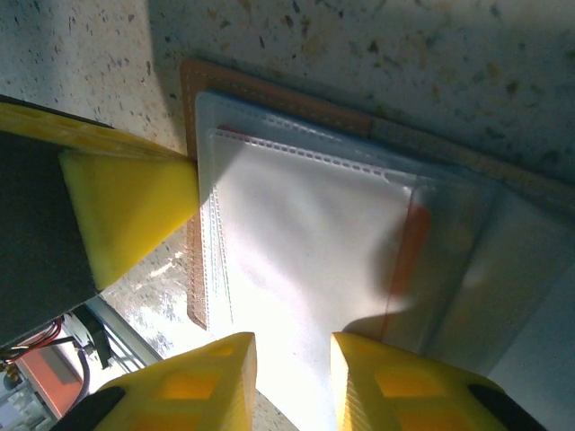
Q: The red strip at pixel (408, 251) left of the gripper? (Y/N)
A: N
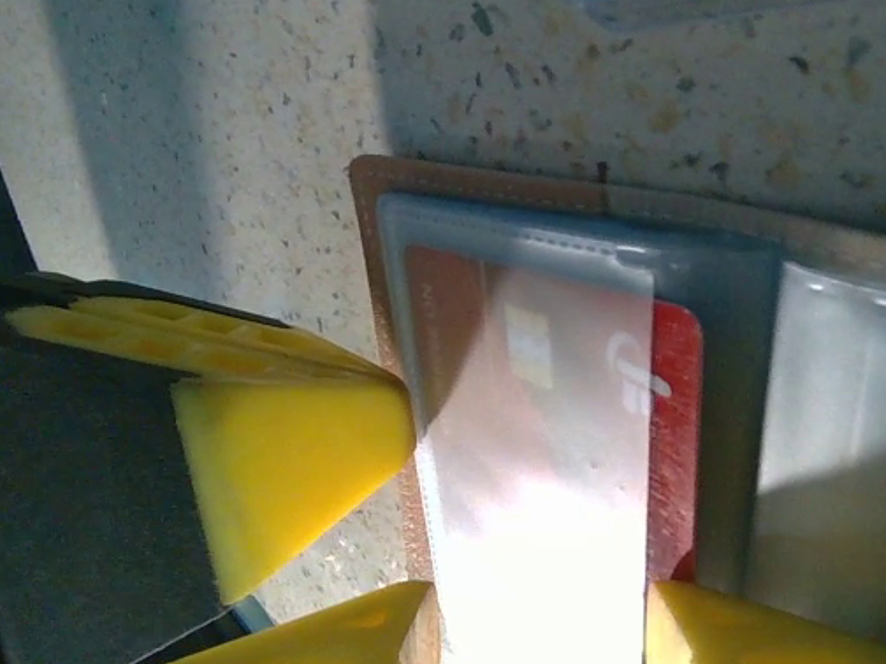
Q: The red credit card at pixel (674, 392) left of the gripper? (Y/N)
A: N
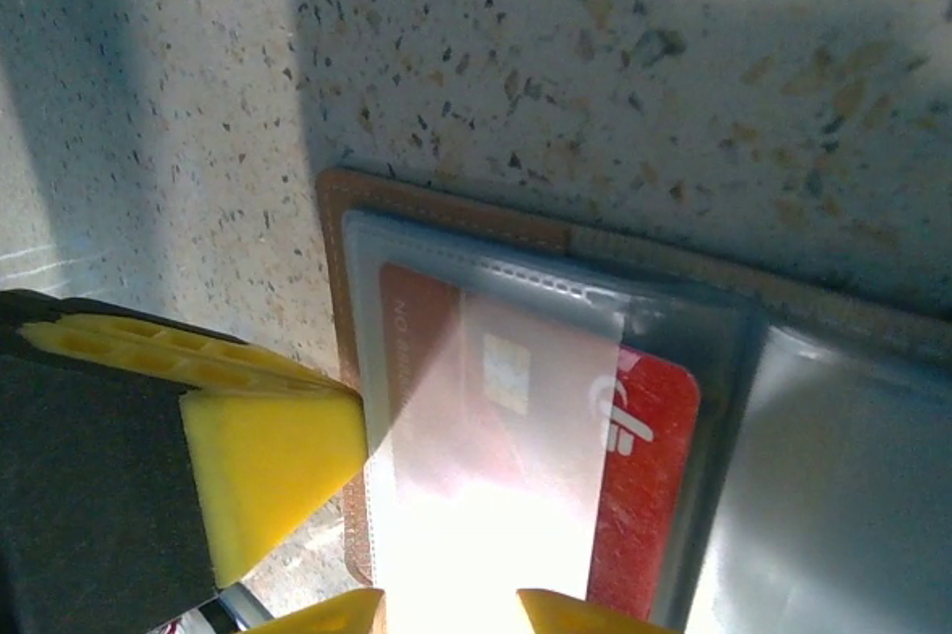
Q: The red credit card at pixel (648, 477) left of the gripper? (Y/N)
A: N
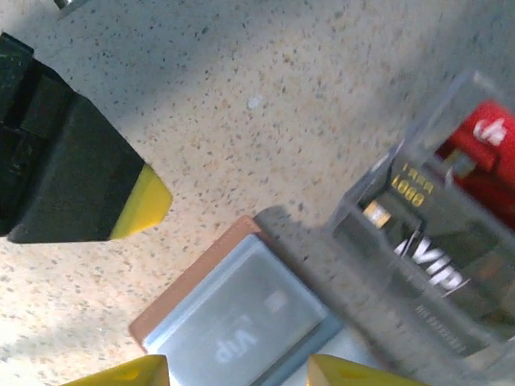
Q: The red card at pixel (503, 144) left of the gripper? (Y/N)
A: N
